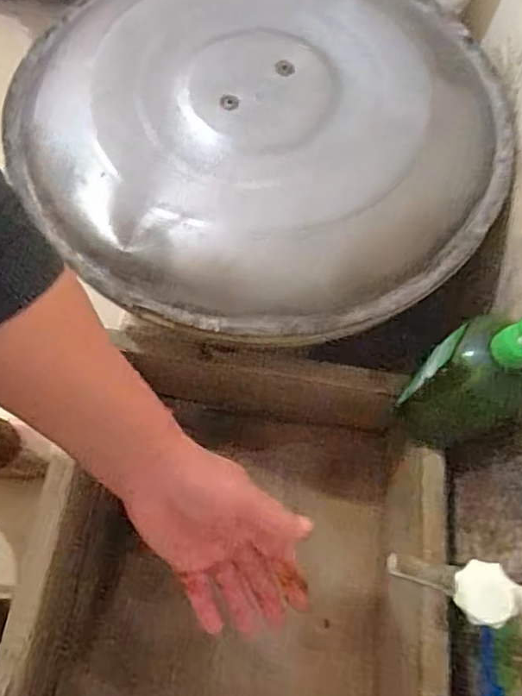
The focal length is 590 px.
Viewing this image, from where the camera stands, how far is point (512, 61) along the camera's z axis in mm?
759

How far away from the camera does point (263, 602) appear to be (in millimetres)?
447

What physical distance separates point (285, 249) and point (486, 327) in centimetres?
22.1

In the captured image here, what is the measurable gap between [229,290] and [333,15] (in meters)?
0.436

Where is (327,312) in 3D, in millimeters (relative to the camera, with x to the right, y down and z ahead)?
(70, -41, 635)

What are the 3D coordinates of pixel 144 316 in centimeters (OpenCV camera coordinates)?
(-12.9, -3.7, 63.5)

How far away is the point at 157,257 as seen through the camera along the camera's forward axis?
0.629 metres

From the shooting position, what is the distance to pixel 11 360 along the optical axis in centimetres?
34.8

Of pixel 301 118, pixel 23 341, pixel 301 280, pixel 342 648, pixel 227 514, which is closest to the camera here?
pixel 23 341

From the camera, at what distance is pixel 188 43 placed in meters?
0.753

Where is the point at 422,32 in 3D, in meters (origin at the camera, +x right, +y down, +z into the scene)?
(0.222, -0.437, 0.768)

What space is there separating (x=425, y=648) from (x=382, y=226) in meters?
0.454

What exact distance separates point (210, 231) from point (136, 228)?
0.082 m

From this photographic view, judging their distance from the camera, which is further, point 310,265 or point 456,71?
point 456,71

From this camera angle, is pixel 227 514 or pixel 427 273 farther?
pixel 427 273

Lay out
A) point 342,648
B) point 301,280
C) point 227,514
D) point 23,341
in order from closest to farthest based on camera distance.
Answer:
point 23,341 → point 227,514 → point 301,280 → point 342,648

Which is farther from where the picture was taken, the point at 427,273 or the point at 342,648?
the point at 342,648

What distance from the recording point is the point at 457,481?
74.5 centimetres

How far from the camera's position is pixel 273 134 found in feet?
2.320

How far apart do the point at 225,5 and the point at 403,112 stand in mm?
290

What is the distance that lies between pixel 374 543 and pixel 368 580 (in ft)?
0.159

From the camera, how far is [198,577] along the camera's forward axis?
437 millimetres

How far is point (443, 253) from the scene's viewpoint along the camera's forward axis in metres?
0.669
